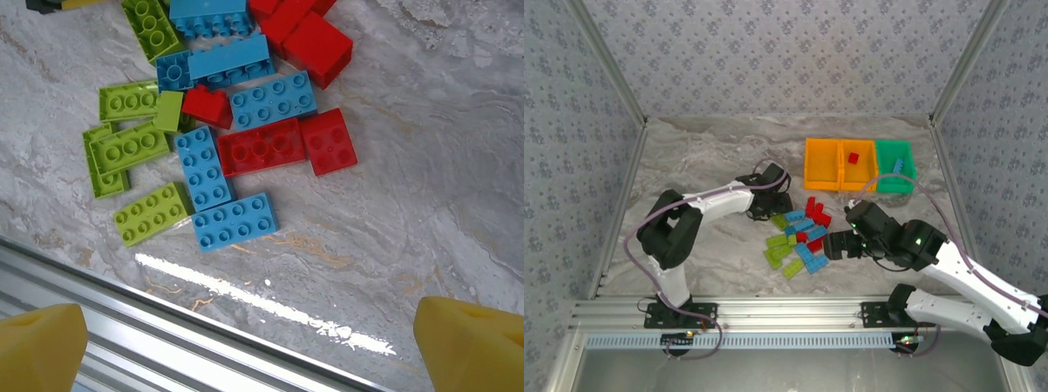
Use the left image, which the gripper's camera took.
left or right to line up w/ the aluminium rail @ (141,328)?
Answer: left
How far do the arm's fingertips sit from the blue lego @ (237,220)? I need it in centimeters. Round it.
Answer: approx. 17 cm
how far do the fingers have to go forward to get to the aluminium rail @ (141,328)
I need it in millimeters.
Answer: approx. 154 mm
